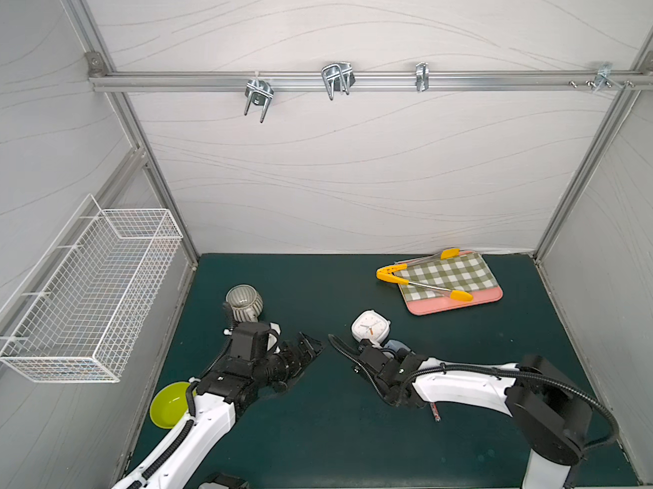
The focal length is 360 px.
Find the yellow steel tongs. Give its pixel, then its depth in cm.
(387, 273), 115.7 cm
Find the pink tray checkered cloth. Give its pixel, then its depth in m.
(434, 284), 1.158 m
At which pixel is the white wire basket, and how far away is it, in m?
(83, 311), 0.696 m
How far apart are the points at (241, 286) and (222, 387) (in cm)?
50.5
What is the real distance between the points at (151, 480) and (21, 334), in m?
0.357
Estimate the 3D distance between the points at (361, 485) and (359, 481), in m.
0.009
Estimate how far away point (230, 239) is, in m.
1.233
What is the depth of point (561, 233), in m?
1.165
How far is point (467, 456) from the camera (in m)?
0.829
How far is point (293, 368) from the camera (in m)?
0.721
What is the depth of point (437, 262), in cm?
120.9
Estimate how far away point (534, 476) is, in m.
0.598
